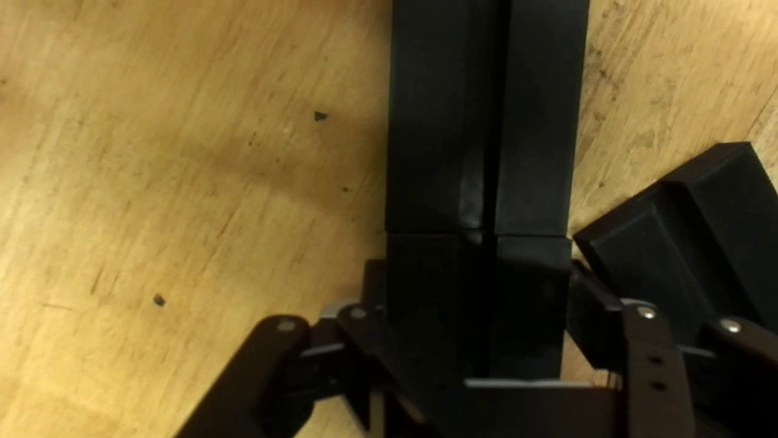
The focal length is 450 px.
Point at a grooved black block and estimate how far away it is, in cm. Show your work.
Pixel: (533, 257)
Endpoints: (491, 304), (565, 310)
Apparent span = √((565 - 491)² + (310 - 304)²) = 74 px
Real span ≈ 2.4 cm
Depth = focal length · real span / apparent span = 450 · 2.4 / 74 = 14.6 cm
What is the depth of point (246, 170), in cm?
16.4
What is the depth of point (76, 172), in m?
0.163
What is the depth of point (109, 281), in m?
0.169
